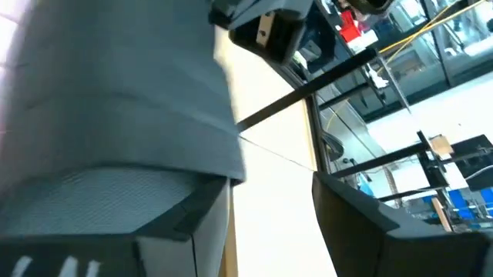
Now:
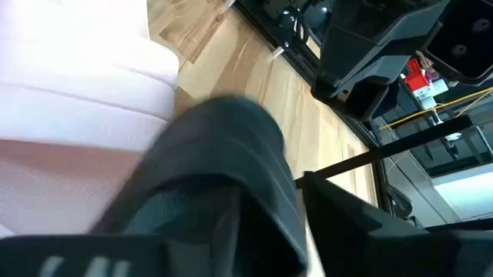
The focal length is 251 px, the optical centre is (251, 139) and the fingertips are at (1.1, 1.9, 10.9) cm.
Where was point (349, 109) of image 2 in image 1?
[269, 51]
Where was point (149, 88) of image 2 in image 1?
out of view
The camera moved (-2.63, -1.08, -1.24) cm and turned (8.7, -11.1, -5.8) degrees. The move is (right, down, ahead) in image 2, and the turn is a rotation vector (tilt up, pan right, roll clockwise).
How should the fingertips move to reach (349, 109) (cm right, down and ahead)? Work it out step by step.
In image 1: (269, 51)
Lens distortion: small
With the camera's turn undone = (269, 51) rotated by (-8.7, 11.1, 5.8) degrees = (324, 94)
Shift in x = 324 - 349 = -25 px
Pixels from centre = 324 - 251 = 73 px
Depth = (focal length * move right - pixels from centre * move ahead) / shift = (251 * (-2.63) - 73 * (-1.24)) / (-25) = (-660.13 - (-90.52)) / (-25) = -569.61 / (-25) = 22.8 cm
Right of the camera = (x - centre x) * depth / focal length = (349 - 251) * 22.8 / 251 = 8.9 cm
Down from the camera = (y - centre y) * depth / focal length = (109 - 139) * 22.8 / 251 = -2.7 cm
From the fingertips = (right, down, depth) - fingertips = (8.9, -2.7, 22.8) - (1.1, 1.9, 10.9) = (7.8, -4.6, 11.9) cm
Between the fingers? no
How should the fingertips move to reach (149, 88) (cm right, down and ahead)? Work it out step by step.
In image 1: out of view, so can't triangulate
Depth by eye: about 14.6 cm
Right of the camera = (x - centre x) * depth / focal length = (149 - 251) * 14.6 / 251 = -5.9 cm
Down from the camera = (y - centre y) * depth / focal length = (88 - 139) * 14.6 / 251 = -3.0 cm
From the fingertips = (right, down, depth) - fingertips = (-5.9, -3.0, 14.6) - (1.1, 1.9, 10.9) = (-7.0, -4.9, 3.7) cm
Between the fingers? no
